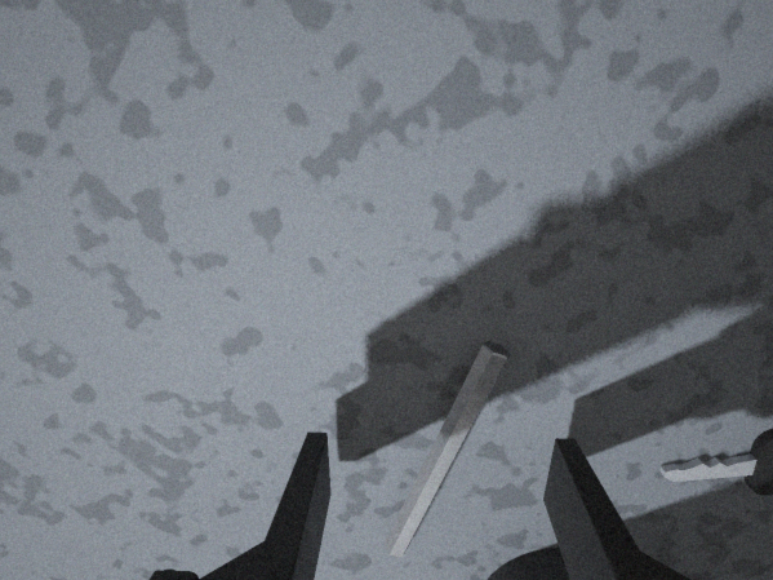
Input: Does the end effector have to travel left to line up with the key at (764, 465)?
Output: nope
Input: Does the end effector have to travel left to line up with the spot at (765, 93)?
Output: nope
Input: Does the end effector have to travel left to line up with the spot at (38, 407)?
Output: yep
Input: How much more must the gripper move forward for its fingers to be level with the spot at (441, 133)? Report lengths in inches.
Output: 0.4 inches
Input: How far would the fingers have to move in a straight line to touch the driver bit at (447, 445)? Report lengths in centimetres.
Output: 0.6 centimetres
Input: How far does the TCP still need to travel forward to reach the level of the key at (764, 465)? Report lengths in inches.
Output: 0.3 inches
